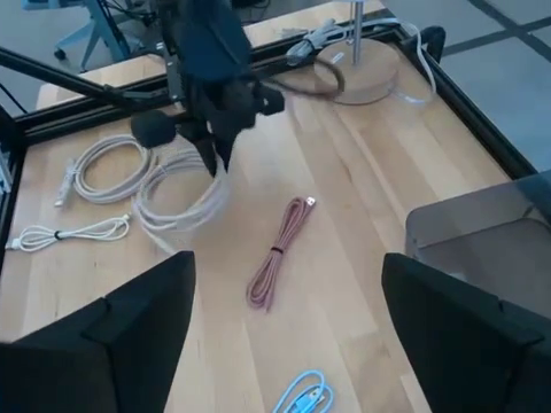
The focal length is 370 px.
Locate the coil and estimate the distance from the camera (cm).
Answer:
(179, 197), 54.9 cm

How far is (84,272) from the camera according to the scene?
19.53 inches

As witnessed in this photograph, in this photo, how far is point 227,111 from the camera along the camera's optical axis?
400 mm

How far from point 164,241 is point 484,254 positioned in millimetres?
402

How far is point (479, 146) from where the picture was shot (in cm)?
53.4

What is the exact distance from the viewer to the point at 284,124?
2.005ft

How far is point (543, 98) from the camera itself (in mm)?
1726

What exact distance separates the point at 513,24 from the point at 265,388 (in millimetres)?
2440

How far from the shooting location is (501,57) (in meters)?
1.916

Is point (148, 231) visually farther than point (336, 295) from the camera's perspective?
Yes

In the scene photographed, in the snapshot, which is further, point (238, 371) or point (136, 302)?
point (238, 371)

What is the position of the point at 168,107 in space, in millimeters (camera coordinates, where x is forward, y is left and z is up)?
(676, 199, 184)

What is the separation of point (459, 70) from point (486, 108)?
29.5cm

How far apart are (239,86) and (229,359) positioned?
0.295 meters

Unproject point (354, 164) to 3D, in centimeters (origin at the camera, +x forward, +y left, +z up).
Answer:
(54.5, -11.4, 6.1)

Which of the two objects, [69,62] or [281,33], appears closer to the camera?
[281,33]

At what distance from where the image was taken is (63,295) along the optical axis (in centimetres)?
47.9

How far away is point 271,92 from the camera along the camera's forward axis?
40.7cm
